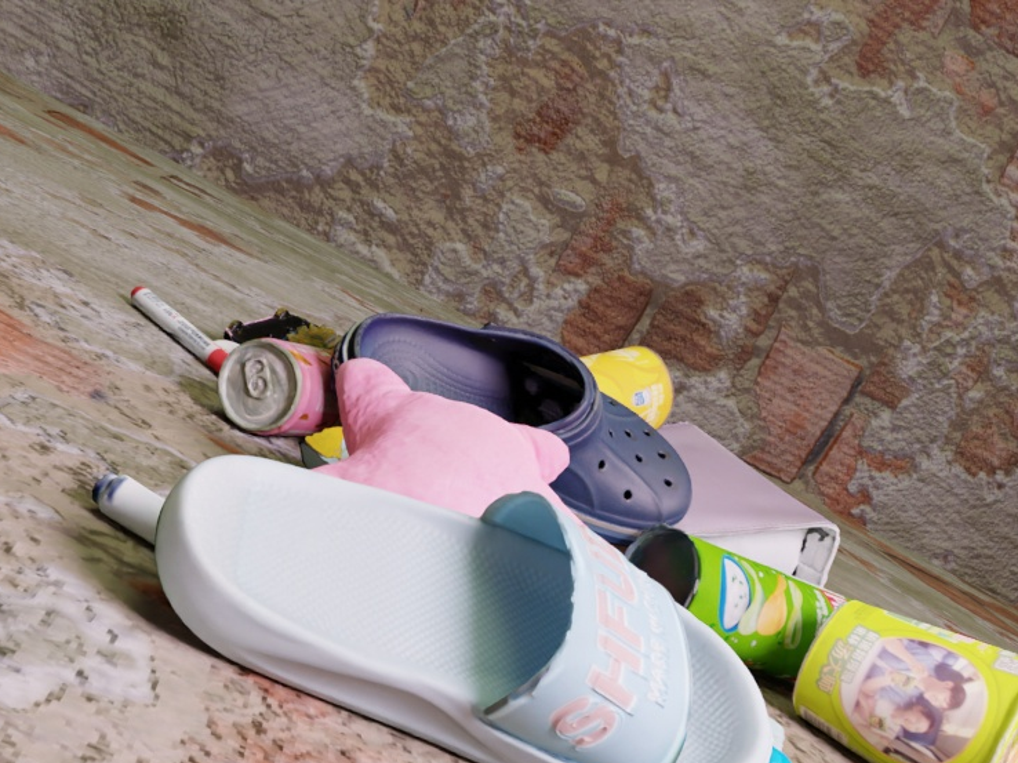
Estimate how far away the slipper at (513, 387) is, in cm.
78.5
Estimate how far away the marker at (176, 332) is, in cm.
89.7
